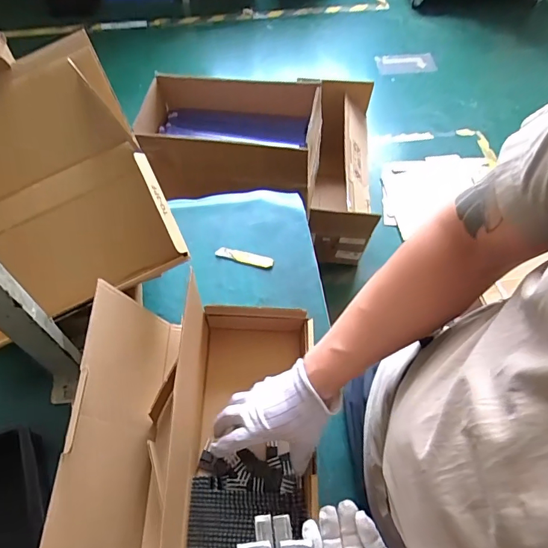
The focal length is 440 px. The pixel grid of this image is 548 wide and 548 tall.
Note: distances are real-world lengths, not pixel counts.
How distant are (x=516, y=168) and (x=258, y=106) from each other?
101.9 centimetres

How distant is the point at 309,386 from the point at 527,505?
0.823 feet

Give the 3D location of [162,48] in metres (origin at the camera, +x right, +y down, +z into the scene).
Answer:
(-0.620, -1.240, 2.430)

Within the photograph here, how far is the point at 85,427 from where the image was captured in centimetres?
45.8

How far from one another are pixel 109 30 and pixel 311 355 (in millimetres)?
2495

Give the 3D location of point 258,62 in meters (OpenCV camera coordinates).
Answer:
(-0.091, -1.174, 2.497)

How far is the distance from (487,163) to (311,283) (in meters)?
1.631

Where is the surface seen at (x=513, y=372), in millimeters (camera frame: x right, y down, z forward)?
(160, 67, 302)

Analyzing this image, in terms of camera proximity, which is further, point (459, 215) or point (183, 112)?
point (183, 112)

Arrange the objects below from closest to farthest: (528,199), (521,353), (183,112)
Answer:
(521,353) → (528,199) → (183,112)

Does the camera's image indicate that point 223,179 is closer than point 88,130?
No

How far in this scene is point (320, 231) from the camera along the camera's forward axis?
57.31 inches

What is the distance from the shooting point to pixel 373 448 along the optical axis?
0.513 metres

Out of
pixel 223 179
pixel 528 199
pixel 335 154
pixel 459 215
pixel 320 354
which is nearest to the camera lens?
pixel 528 199

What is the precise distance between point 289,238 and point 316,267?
0.264 feet

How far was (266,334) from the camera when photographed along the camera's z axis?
661 millimetres

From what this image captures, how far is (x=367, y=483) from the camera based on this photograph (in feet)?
1.684

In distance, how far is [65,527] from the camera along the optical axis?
0.414 meters

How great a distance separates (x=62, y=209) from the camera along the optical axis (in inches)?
25.61

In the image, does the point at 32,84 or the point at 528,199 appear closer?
the point at 528,199

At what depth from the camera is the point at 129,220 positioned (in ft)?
2.513

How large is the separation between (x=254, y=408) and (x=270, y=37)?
8.118ft

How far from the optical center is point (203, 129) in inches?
49.96
